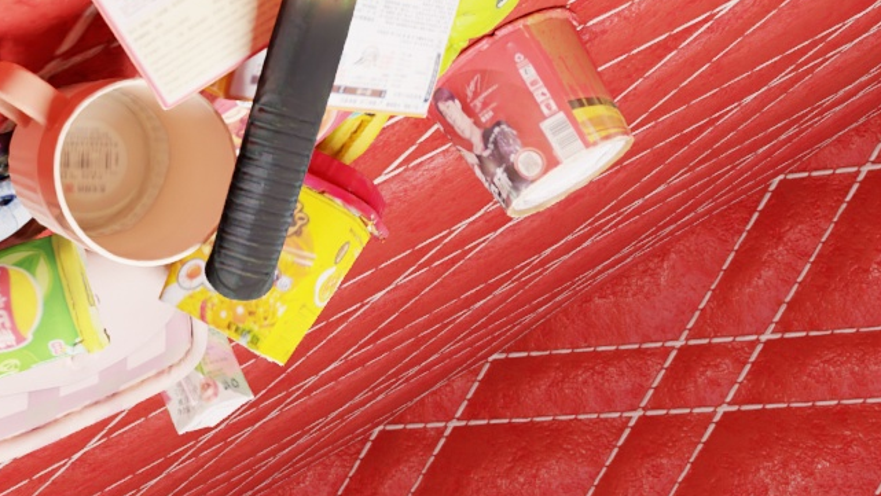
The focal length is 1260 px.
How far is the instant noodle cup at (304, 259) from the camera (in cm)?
79.2
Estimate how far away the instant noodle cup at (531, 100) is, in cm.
93.8
